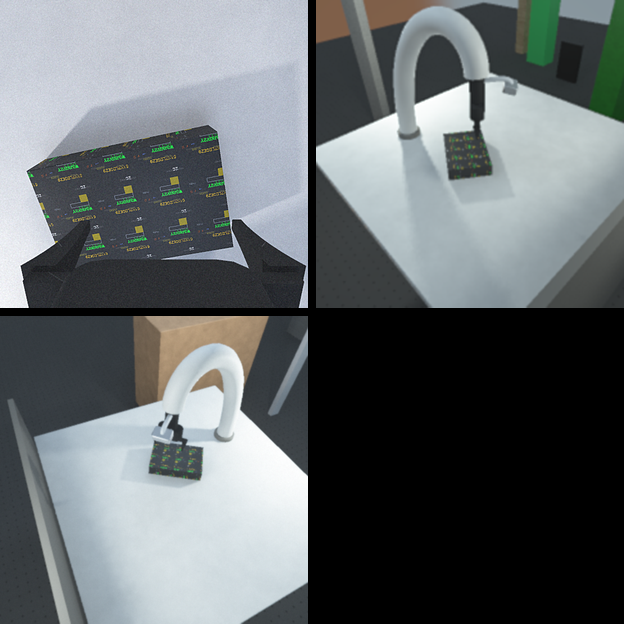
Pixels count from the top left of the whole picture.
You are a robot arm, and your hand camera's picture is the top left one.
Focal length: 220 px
Which is closest to the camera between the spot at (303, 306) and the box at (139, 197)?
Answer:
The box at (139, 197)
how far away is the spot at (41, 95) from the camera in this shot
Answer:
Approximately 262 mm
In this photo, does the spot at (210, 78) lie less than 600 mm from the point the shot was taken from?
Answer:
Yes
